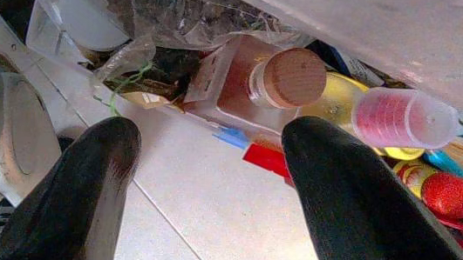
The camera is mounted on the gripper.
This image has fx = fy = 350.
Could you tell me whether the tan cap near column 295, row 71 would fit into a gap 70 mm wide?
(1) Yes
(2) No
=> 1
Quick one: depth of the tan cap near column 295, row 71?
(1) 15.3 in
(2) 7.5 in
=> 2
